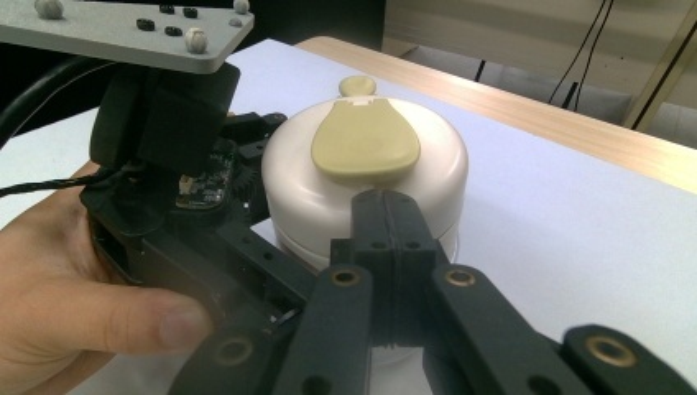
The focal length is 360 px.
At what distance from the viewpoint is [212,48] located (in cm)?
9.6

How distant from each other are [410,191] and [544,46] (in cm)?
142.6

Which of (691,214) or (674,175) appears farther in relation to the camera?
(674,175)

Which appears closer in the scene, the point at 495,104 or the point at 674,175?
the point at 674,175

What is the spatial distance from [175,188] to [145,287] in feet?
0.11

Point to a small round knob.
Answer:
(357, 84)

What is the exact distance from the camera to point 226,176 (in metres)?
0.14

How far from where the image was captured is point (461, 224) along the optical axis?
252mm

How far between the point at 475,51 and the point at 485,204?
1.35m

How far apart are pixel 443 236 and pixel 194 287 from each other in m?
0.08

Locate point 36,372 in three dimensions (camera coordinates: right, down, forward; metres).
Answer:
(-0.106, 0.060, 0.121)

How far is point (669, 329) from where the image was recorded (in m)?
0.19

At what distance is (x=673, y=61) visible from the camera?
106.4cm

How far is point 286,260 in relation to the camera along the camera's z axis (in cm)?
11.9

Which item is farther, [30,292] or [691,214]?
[691,214]

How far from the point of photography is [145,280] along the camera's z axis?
0.387ft

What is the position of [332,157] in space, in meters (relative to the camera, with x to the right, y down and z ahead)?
(-0.004, -0.010, 0.094)

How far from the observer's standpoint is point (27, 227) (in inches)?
5.13
